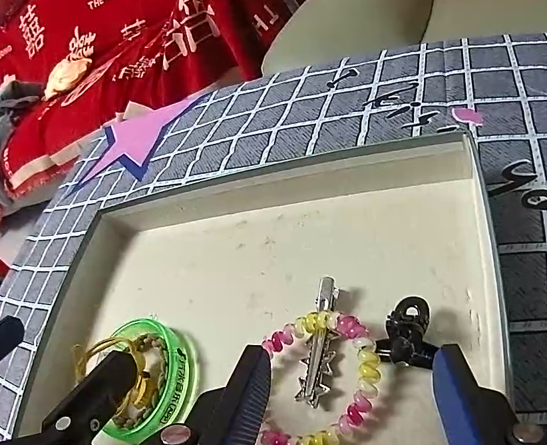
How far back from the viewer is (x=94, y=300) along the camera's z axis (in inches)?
11.93

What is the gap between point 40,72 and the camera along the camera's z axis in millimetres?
1802

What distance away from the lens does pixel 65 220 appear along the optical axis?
0.442 meters

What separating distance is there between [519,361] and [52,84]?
6.240 ft

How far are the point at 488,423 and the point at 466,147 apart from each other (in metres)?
0.166

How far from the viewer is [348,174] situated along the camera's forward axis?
23.9 centimetres

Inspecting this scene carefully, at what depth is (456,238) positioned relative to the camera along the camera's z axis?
19.8cm

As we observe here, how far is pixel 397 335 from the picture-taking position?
0.532 feet

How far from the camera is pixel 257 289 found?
23.6cm

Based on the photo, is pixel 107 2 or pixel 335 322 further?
pixel 107 2

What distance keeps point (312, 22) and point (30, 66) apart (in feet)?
6.312

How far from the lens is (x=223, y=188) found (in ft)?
0.899

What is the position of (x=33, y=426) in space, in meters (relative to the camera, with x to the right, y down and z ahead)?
(-0.178, 0.136, 0.228)

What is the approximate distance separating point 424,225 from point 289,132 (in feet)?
0.507

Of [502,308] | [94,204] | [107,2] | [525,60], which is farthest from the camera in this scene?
[107,2]

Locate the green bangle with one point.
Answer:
(175, 385)

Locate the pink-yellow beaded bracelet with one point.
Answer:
(325, 442)

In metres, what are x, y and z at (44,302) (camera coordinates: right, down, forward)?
(-0.232, 0.073, 0.357)

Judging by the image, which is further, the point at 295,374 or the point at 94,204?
the point at 94,204
